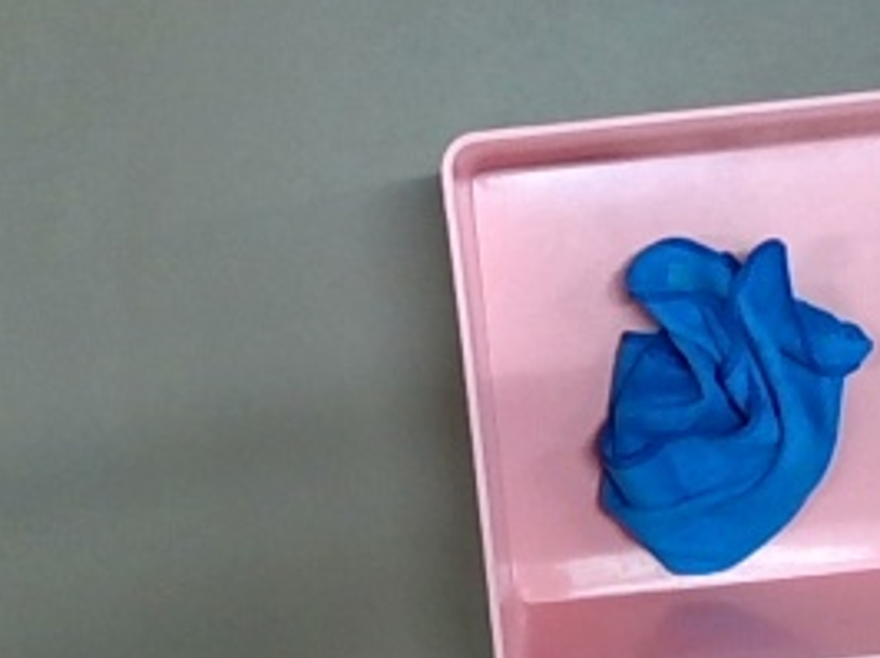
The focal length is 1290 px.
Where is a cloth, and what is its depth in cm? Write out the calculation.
Location: (722, 405)
Opposite edges: (706, 575), (759, 245)
Size in the image = sqrt((759 - 706)**2 + (575 - 245)**2) = 334 px
Real size ~ 16.2 cm
Distance = focal length * real size / size in the image = 1290 * 16.2 / 334 = 62.6 cm
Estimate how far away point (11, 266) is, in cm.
61.4
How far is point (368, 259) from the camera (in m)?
0.610
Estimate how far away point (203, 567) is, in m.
0.642
